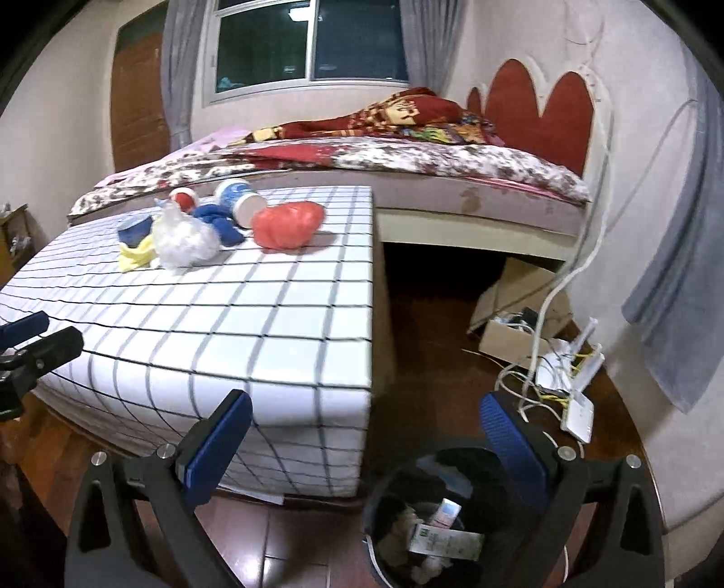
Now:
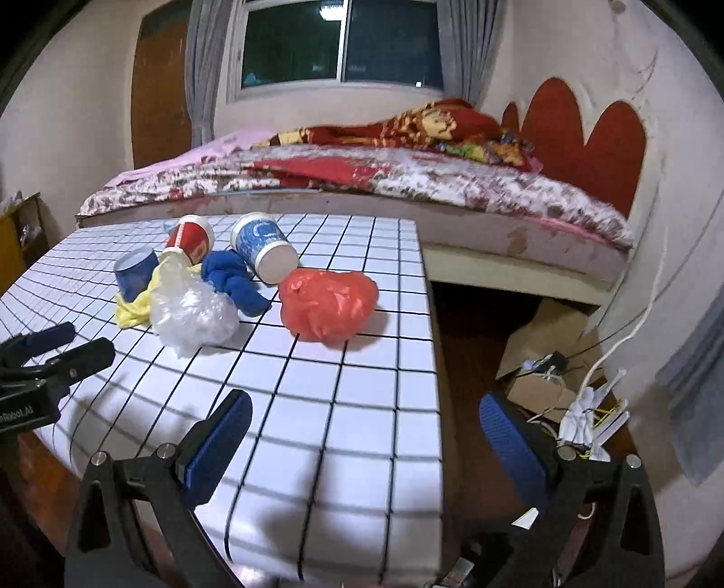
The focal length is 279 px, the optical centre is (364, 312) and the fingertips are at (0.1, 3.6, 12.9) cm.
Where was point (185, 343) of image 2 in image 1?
[178, 265]
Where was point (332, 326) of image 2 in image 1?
[288, 232]
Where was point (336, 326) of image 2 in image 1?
[291, 231]
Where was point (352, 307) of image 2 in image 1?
[303, 217]
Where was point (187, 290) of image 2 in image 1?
[182, 220]
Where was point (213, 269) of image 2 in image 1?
[200, 215]
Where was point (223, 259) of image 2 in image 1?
[208, 209]
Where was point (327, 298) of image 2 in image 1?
[286, 214]
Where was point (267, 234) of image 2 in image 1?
[243, 189]
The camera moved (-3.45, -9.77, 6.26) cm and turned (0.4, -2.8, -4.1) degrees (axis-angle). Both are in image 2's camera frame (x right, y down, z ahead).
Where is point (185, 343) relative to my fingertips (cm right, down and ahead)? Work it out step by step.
Same point in image 1: (178, 265)
Lens distortion: too large to triangulate
Depth ≈ 22.0 cm
Right of the camera ≈ -16.7 cm
Down from the camera ≈ 3.0 cm
From the fingertips = (right, down, depth) − fingertips = (-16.7, 3.0, 22.0) − (0.1, 3.6, 12.9) = (-16.8, -0.6, 9.1) cm
Between the fingers? no
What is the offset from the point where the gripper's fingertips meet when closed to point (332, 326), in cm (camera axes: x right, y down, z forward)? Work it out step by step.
Same point in image 1: (288, 232)
Lens distortion: small
With the camera's turn undone = (288, 232) rotated by (-0.4, 2.8, 4.1) degrees = (308, 230)
Disparity in y = 230 − 326 = -96 px
Pixels from centre = 230 − 312 = -82 px
Depth = (focal length × move down − pixels from centre × move ahead) ÷ disparity = (279 × (-9.77) − (-82) × 6.26) ÷ (-96) = (-2725.83 − (-513.32)) ÷ (-96) = -2212.51 ÷ (-96) = 23.0 cm
Right of the camera = (x − centre x) × depth ÷ focal length = (332 − 364) × 23.0 ÷ 279 = -2.6 cm
Down from the camera = (y − centre y) × depth ÷ focal length = (326 − 312) × 23.0 ÷ 279 = 1.2 cm
From the fingertips = (right, down, depth) − fingertips = (-2.6, 1.2, 23.0) − (0.1, 3.6, 12.9) = (-2.7, -2.4, 10.1) cm
Between the fingers? no
